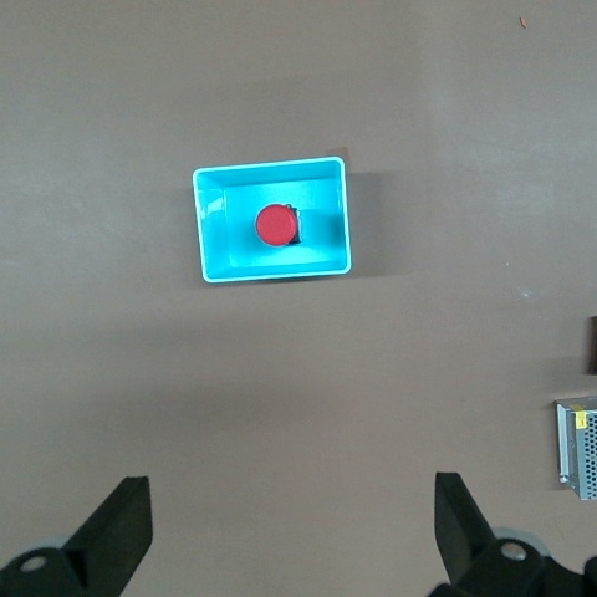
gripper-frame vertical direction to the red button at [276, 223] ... Up
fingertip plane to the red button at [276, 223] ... 11.6 in
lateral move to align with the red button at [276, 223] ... Left: 1.4 in
